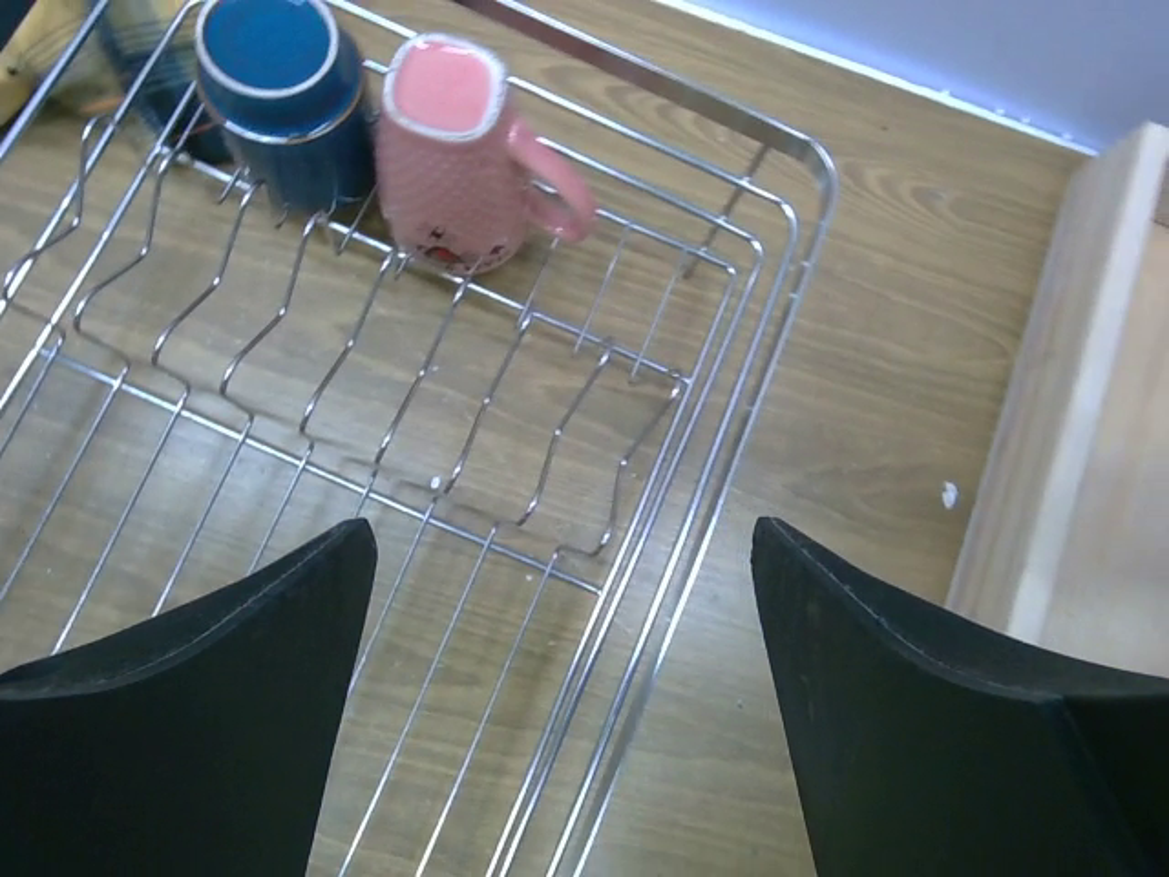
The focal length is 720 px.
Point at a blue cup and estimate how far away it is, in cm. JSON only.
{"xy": [282, 81], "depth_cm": 26.3}
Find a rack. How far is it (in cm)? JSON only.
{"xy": [232, 375], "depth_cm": 35.1}
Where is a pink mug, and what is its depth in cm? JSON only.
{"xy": [461, 159], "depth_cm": 26.5}
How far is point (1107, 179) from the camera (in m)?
0.375
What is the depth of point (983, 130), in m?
0.414
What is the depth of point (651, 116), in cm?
39.5
